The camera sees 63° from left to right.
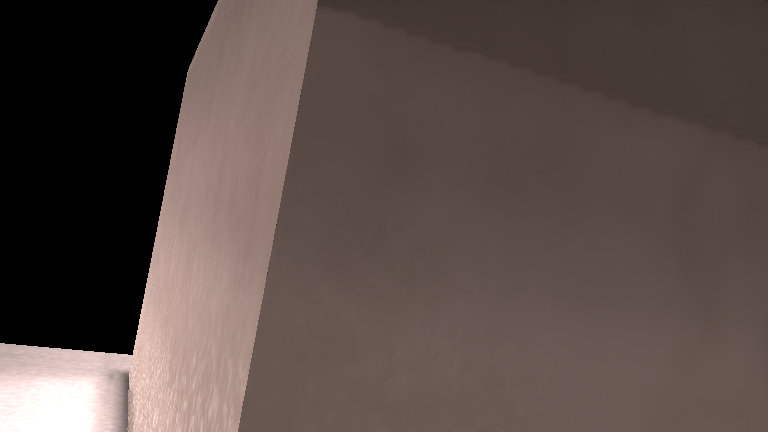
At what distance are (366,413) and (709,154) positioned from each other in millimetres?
988

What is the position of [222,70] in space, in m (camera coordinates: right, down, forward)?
(-0.643, -0.580, 2.473)

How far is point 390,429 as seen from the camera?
116.5 cm

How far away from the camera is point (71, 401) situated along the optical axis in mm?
4361

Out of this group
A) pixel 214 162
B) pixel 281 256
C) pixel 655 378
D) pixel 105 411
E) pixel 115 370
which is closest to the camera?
pixel 281 256

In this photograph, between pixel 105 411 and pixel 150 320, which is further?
pixel 105 411

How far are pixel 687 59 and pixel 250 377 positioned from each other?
1.171 meters

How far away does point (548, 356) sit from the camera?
1.295 metres

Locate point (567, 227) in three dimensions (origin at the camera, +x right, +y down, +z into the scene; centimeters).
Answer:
(38.5, 2.4, 130.3)

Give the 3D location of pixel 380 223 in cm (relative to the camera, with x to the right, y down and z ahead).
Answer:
(-0.6, 1.4, 114.5)

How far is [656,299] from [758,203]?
0.387m

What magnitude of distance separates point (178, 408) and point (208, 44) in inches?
90.95

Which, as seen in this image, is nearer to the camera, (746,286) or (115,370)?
(746,286)

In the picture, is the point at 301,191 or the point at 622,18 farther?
the point at 622,18

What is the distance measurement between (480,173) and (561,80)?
274 millimetres

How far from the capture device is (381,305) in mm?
1151

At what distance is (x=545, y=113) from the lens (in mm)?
1274

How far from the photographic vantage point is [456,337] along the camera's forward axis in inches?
47.71

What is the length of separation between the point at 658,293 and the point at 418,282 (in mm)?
601

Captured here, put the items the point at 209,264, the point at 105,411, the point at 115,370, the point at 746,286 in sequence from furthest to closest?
the point at 115,370 → the point at 105,411 → the point at 209,264 → the point at 746,286

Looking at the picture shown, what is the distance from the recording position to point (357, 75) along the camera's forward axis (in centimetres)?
112.0

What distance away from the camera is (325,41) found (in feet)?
3.595

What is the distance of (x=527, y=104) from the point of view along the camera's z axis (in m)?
1.257
